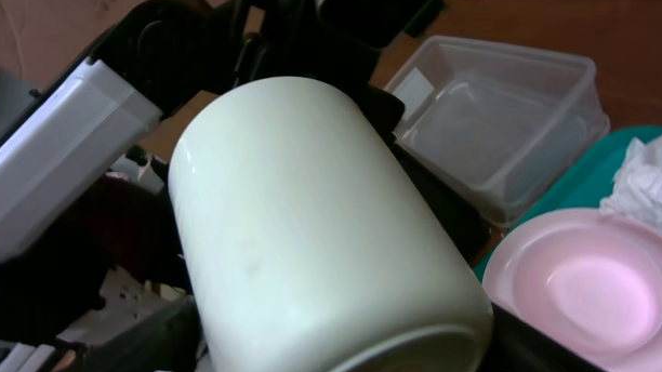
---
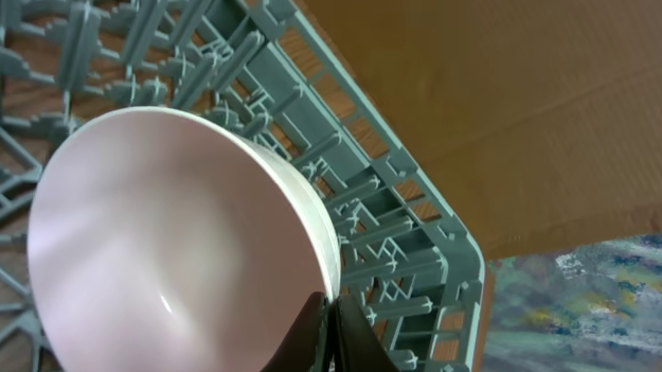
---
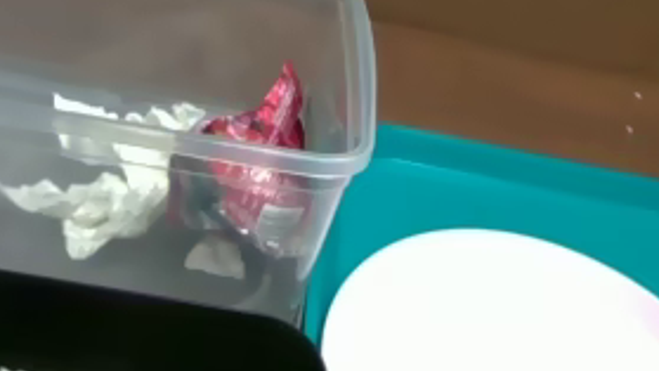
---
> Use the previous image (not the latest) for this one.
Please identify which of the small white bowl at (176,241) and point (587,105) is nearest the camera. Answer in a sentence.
It's the small white bowl at (176,241).
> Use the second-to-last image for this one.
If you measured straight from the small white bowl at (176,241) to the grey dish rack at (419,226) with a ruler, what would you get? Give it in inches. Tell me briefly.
Just about 10.5 inches.
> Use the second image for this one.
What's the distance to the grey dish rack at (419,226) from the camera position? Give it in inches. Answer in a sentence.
It's about 14.3 inches away.
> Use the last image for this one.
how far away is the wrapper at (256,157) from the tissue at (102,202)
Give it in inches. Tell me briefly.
roughly 2.4 inches
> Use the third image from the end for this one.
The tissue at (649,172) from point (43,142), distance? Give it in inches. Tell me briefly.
~20.2 inches
